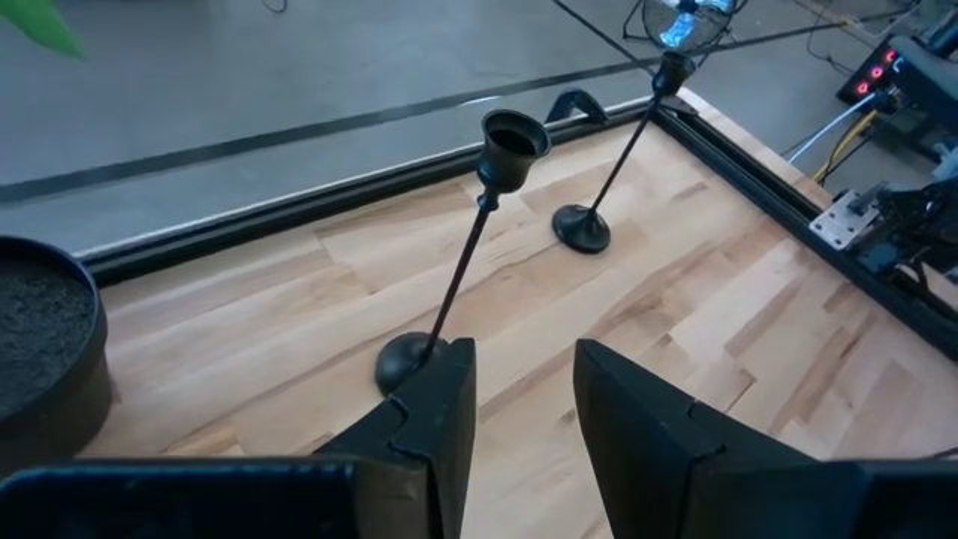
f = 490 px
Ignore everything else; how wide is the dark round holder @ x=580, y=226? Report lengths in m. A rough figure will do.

That'd be about 0.07 m.

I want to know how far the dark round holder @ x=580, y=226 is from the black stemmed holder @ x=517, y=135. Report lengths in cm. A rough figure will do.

Roughly 32 cm in a straight line.

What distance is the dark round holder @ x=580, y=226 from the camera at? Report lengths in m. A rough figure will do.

0.53 m from the camera.

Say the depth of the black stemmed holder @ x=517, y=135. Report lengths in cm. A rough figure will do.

Estimated at 22 cm.

